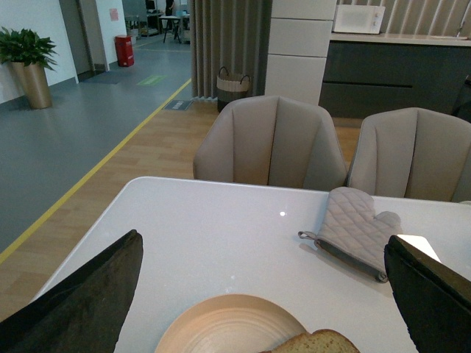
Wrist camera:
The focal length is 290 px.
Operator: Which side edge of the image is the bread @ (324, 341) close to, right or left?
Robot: right
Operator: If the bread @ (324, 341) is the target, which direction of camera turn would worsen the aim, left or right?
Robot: left
